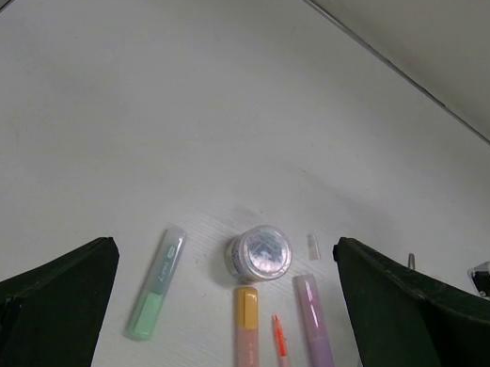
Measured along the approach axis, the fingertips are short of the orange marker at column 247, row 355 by 4.1 cm.
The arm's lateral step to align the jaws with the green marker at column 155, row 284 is 8.1 cm left.
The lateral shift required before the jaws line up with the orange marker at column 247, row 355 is 1.4 cm right.
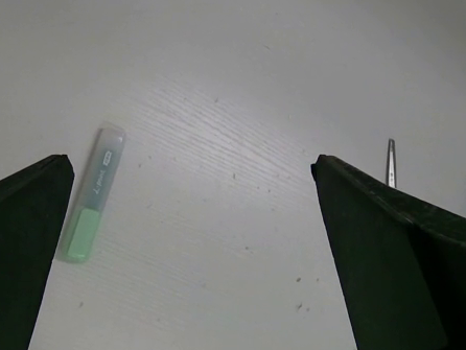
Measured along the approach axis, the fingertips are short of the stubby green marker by 8.8 cm.
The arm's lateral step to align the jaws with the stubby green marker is 9.4 cm left.
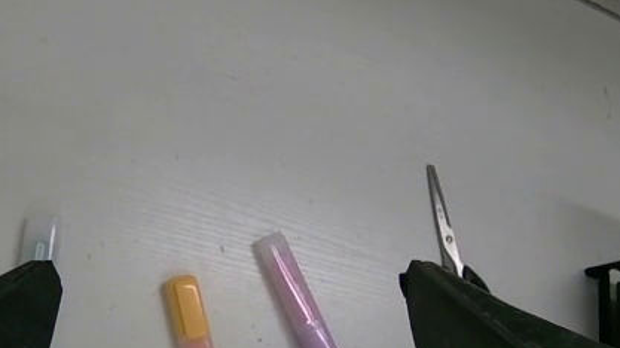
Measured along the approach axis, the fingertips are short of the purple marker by 12.3 cm.
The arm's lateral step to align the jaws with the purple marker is 4.0 cm right.
